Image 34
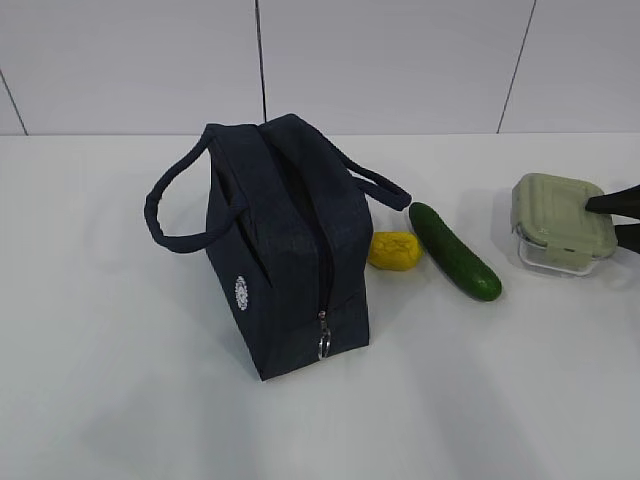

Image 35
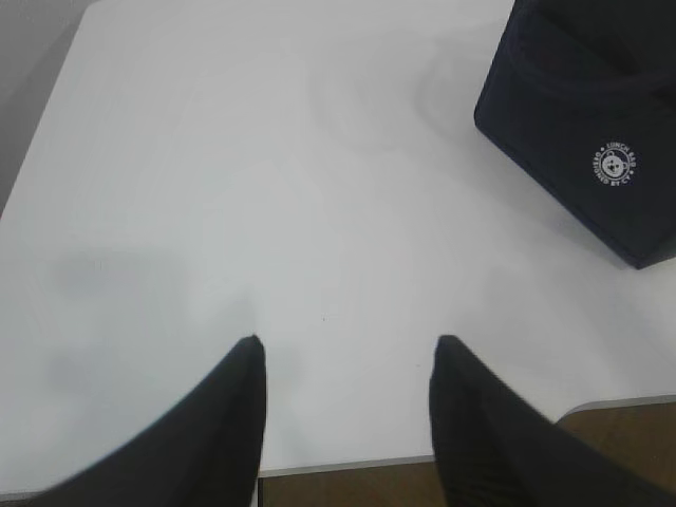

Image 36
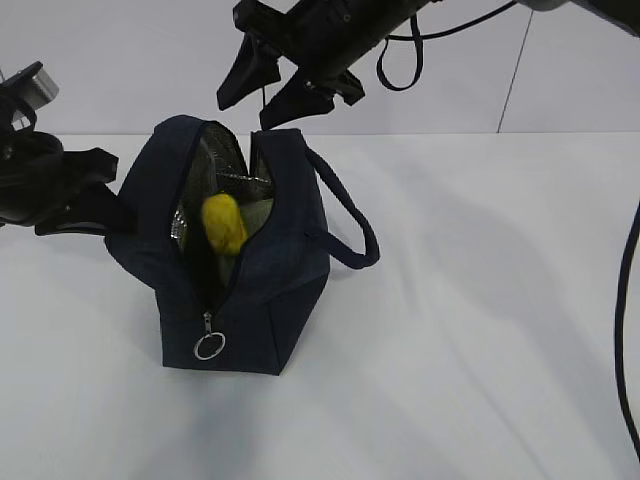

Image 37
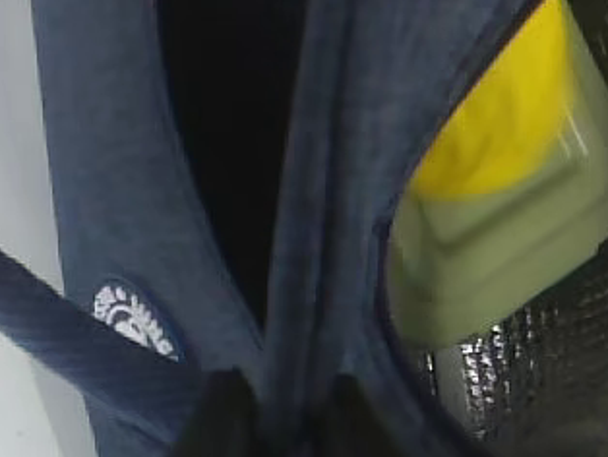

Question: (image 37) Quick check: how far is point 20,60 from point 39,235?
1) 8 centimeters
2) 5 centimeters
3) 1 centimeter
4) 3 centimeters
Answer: 2

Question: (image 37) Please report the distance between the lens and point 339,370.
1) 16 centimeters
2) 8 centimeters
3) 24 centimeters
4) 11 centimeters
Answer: 4

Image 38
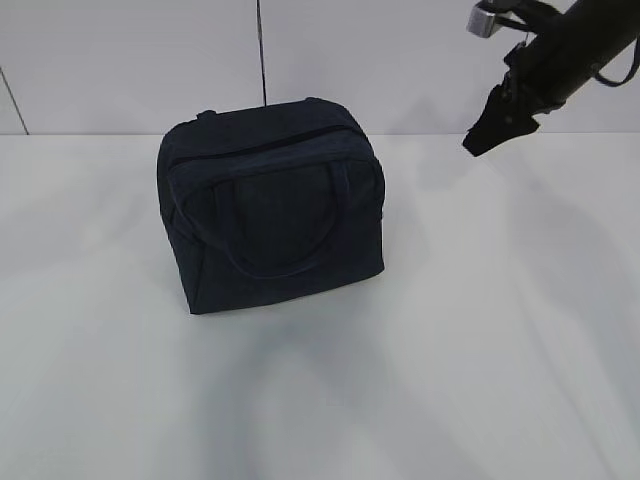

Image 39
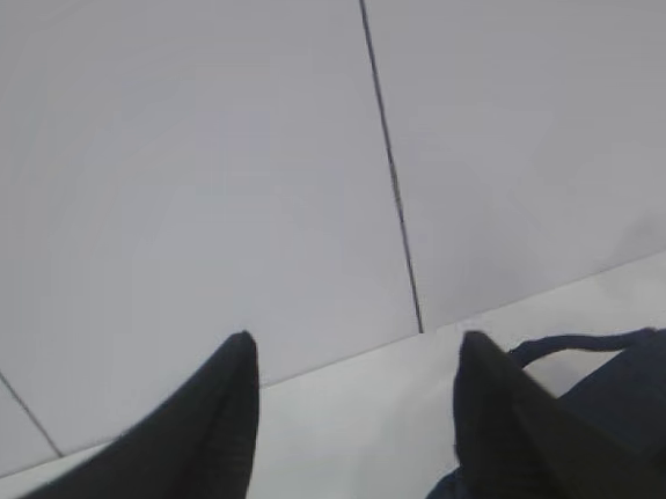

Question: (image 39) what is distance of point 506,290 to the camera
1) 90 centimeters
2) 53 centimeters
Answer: 2

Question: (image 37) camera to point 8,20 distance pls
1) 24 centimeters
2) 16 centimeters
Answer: 1

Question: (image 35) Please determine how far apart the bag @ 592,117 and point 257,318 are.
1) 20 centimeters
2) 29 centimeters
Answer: 2

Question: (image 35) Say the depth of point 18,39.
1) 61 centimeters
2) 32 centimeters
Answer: 1

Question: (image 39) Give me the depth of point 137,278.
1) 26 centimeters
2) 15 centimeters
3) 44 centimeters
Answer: 3

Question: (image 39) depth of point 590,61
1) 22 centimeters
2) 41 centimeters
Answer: 2

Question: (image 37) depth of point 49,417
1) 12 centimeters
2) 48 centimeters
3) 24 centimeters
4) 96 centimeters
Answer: 3

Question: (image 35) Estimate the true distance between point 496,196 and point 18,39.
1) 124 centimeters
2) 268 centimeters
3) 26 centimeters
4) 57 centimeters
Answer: 4

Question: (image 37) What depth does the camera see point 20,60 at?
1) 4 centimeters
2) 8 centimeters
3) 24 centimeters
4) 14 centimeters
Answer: 3

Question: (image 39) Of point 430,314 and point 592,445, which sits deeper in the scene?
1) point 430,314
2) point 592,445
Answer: 1

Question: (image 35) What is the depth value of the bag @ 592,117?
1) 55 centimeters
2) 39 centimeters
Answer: 2

